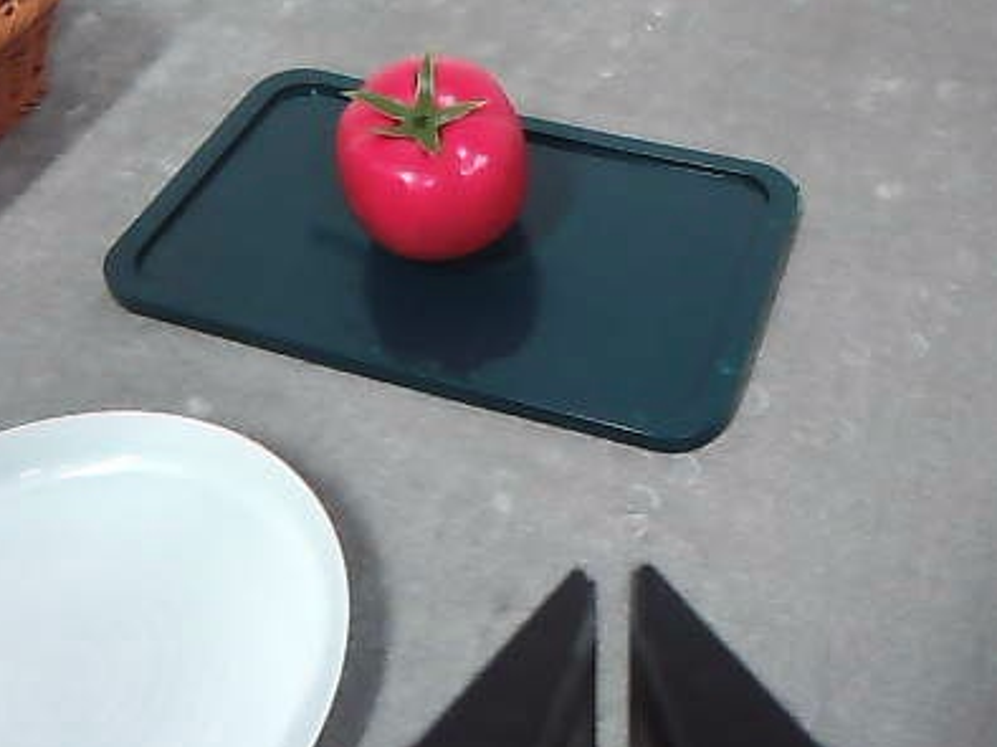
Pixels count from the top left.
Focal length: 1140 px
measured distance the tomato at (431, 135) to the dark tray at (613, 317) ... 10.0 centimetres
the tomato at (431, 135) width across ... 7.2 centimetres
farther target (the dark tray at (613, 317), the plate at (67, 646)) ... the dark tray
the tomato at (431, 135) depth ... 43.7 centimetres
